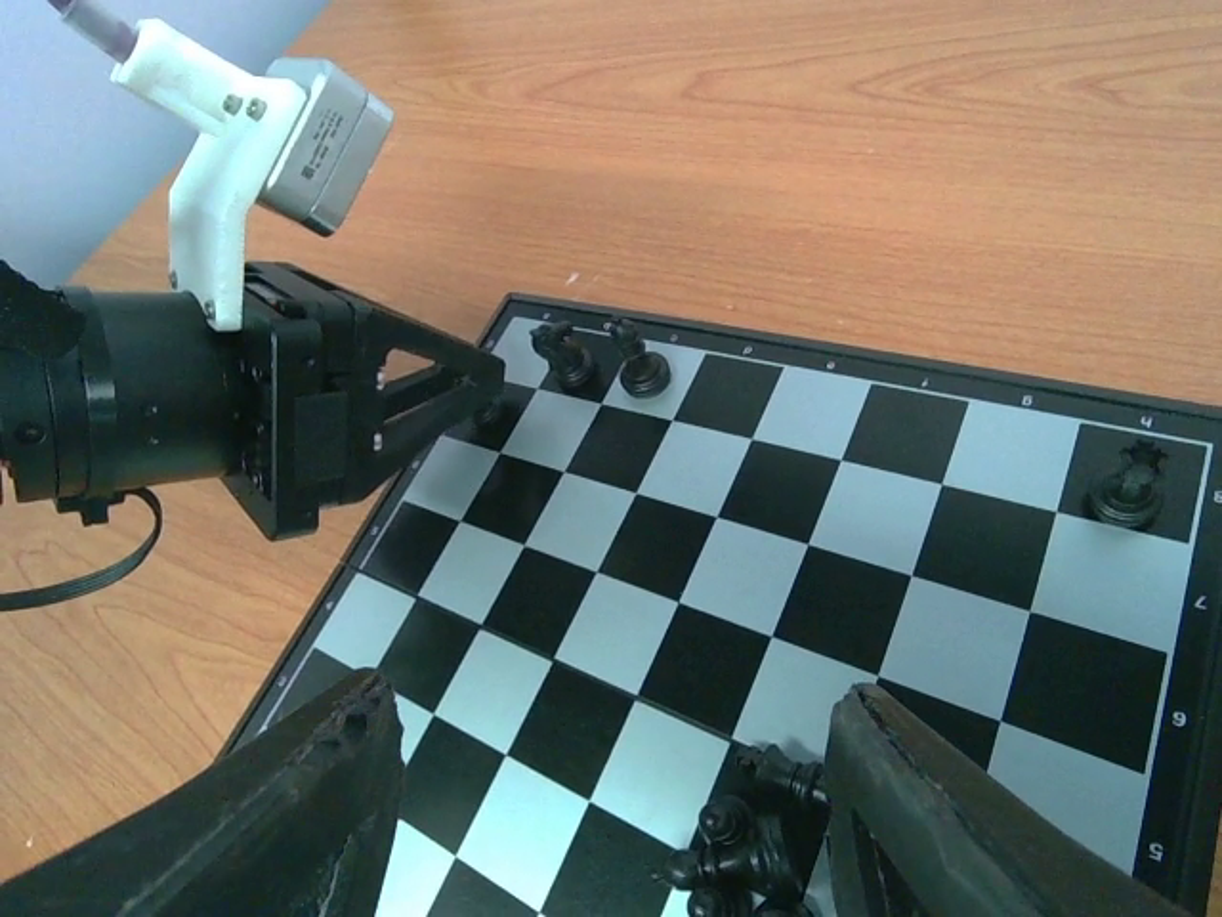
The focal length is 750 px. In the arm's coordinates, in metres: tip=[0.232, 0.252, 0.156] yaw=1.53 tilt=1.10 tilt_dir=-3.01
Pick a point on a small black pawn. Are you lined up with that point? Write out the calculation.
Small black pawn: at (1127, 497)
Where the gripper would land if it went straight down: (774, 823)
Error right in the picture ≈ 0.105 m
Error up in the picture ≈ 0.078 m
Picture right, in the arm's axes = (cos(yaw), sin(yaw)) = (cos(1.53), sin(1.53)) = (0.041, 0.999)
Picture up, in the arm's axes = (-sin(yaw), cos(yaw)) = (-0.999, 0.041)
Move = error right × picture right + error up × picture up = 0.105 × (0.041, 0.999) + 0.078 × (-0.999, 0.041) = (-0.074, 0.108) m
Goal = tip + move = (0.232, 0.252) + (-0.074, 0.108) = (0.158, 0.360) m
Length of the move = √((-0.074)² + 0.108²) = 0.131 m
Lined up (within 0.02 m)? 0.131 ≥ 0.02, so no
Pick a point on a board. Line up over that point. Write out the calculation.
Board: at (608, 591)
Where the gripper would land if it went straight down: (774, 823)
Error right in the picture ≈ -0.049 m
Error up in the picture ≈ 0.074 m
Picture right, in the arm's axes = (cos(yaw), sin(yaw)) = (cos(1.53), sin(1.53)) = (0.041, 0.999)
Picture up, in the arm's axes = (-sin(yaw), cos(yaw)) = (-0.999, 0.041)
Move = error right × picture right + error up × picture up = -0.049 × (0.041, 0.999) + 0.074 × (-0.999, 0.041) = (-0.076, -0.046) m
Goal = tip + move = (0.232, 0.252) + (-0.076, -0.046) = (0.156, 0.206) m
Length of the move = √((-0.076)² + (-0.046)²) = 0.089 m
Lined up to begin with (within 0.02 m)? 0.089 ≥ 0.02, so no
